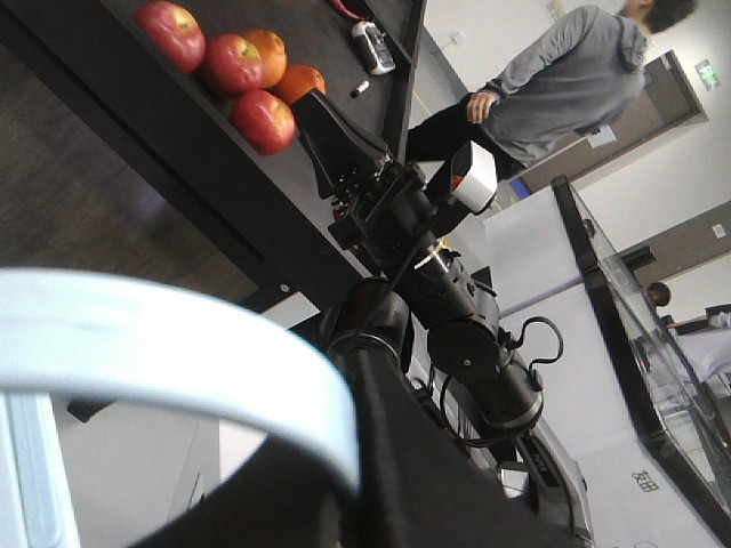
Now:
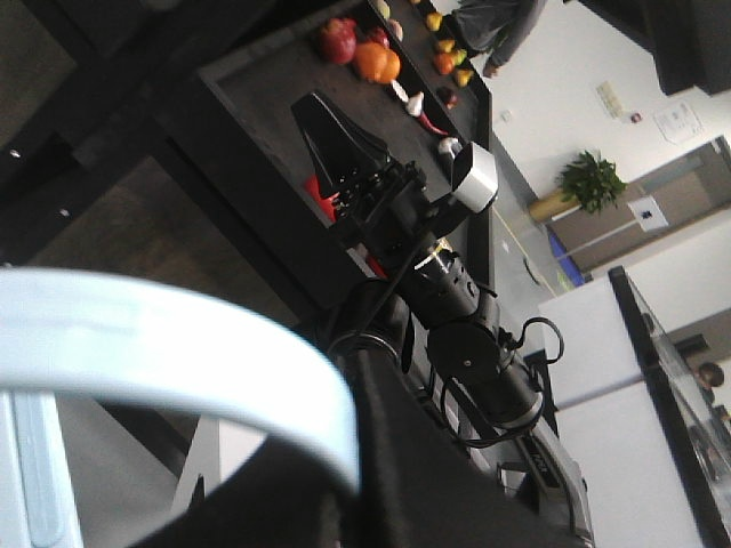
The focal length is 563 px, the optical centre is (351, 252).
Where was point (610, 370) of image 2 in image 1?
[550, 276]
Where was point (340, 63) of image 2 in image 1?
out of view
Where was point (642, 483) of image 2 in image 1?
[578, 378]
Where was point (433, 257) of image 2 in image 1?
moved
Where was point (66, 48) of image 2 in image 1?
out of view
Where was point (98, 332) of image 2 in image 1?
on the gripper
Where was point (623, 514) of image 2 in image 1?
[559, 409]
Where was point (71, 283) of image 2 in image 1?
on the gripper
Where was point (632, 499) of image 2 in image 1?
[568, 394]
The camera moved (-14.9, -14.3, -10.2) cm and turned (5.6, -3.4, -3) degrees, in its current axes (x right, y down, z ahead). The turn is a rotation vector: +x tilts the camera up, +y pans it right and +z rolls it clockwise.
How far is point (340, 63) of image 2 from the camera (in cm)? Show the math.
In image 1: out of view, so can't triangulate
Estimated depth ≈ 143.5 cm
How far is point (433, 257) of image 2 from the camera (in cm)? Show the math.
In image 1: it moved, so can't triangulate
Estimated depth ≈ 44.0 cm
